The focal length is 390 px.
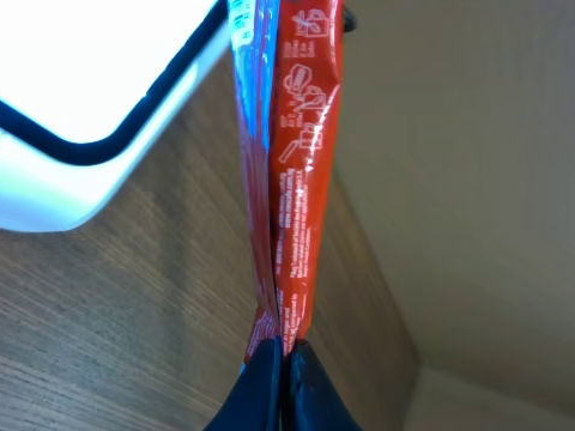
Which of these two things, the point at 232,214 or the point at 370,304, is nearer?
the point at 232,214

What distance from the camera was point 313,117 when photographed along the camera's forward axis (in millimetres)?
85

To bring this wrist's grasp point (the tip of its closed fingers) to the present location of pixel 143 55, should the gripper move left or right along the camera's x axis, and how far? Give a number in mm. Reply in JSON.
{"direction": "left", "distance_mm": 41}

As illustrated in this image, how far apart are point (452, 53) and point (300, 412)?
0.701 feet

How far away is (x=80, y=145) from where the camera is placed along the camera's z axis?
0.362 feet

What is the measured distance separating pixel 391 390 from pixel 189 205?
1.751 ft

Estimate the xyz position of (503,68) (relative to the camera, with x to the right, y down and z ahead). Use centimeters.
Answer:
(11.6, -7.8, 20.7)

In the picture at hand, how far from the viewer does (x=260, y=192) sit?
86mm

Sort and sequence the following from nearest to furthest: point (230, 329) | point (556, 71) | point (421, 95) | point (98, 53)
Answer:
point (98, 53)
point (556, 71)
point (421, 95)
point (230, 329)

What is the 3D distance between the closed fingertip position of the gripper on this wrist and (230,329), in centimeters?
19.4

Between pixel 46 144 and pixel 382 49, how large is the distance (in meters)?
0.195

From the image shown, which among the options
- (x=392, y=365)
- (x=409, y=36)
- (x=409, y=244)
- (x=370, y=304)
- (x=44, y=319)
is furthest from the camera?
(x=392, y=365)

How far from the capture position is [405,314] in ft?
1.941

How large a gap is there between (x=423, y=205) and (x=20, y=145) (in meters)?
0.306

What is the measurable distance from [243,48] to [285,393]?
0.235 feet

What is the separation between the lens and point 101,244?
190mm

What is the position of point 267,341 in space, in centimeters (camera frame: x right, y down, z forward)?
(-0.4, 2.8, 8.8)

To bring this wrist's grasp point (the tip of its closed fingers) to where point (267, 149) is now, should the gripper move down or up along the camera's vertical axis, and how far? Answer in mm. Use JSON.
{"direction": "up", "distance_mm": 49}

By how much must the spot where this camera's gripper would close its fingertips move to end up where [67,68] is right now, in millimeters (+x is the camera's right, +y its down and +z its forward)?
(-56, -73, 5)

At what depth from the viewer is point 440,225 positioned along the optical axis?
1.165 feet

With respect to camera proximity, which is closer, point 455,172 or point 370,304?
point 455,172

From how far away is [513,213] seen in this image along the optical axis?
0.964ft

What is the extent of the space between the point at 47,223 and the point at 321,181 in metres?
0.087

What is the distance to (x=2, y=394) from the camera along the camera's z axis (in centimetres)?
16.1

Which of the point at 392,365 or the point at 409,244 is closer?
the point at 409,244

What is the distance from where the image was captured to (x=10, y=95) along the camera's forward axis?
0.307 ft

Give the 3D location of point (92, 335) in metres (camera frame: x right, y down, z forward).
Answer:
(-0.097, 0.060, 0.192)
